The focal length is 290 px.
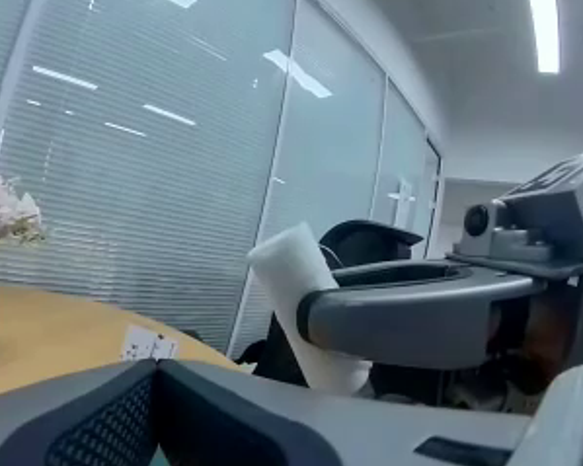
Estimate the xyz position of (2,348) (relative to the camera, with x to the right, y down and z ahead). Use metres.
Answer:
(-0.497, 0.236, 0.347)

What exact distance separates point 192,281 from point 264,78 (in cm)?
94.2

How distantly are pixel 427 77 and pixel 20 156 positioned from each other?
383.7 centimetres

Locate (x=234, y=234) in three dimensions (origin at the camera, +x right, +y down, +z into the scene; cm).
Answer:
(-23.6, 1.0, 126.1)

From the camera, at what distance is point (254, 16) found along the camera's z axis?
1155 mm

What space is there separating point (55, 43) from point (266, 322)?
60.07 inches

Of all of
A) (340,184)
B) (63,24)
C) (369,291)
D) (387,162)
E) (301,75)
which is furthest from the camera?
(387,162)

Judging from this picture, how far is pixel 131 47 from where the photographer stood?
75.1cm

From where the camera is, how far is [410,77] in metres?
2.755

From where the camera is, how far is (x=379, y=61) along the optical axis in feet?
7.023

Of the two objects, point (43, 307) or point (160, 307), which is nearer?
point (43, 307)

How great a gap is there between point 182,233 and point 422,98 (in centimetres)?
304.1

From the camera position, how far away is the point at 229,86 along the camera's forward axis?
1101 mm

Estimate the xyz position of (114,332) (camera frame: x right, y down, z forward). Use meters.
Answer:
(-0.410, 0.258, 0.612)

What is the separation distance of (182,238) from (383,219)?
6.066 feet

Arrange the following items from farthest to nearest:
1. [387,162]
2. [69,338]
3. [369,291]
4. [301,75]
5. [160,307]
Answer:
[387,162] > [301,75] > [160,307] > [69,338] > [369,291]

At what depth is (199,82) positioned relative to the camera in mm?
987

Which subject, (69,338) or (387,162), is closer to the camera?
(69,338)

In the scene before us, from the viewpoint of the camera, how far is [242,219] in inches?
50.39

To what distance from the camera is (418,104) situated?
9.698 ft

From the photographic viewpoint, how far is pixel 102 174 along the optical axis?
2.486ft

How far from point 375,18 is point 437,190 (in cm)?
237.9

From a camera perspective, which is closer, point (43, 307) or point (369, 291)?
point (369, 291)
